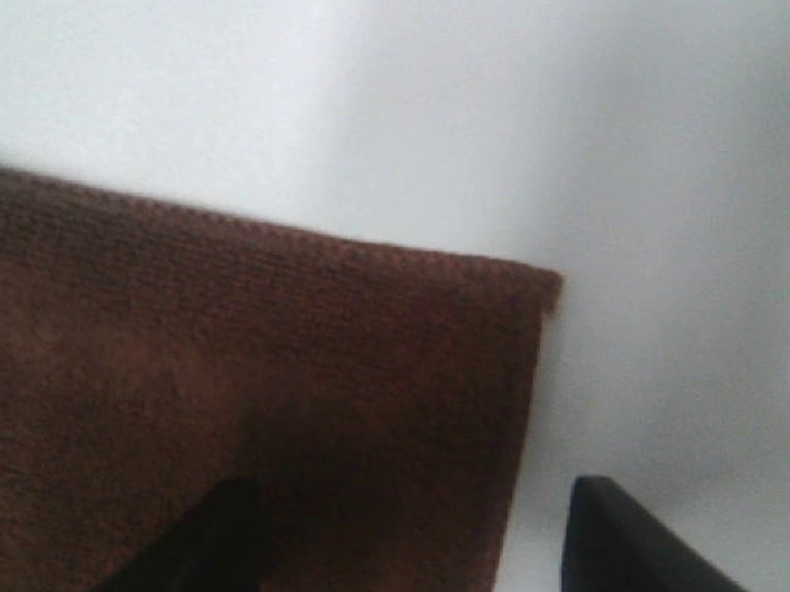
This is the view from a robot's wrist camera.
Question: Tell me whether the dark brown towel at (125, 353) is left or right of the end effector.
Answer: With respect to the fingers, the dark brown towel is located on the left.

Question: Is the dark brown towel higher or lower than the gripper's aim point in the wrist camera, and by what distance?
Answer: The up/down move of the end effector in its own frame that lines it up with the dark brown towel is 1.1 in up.

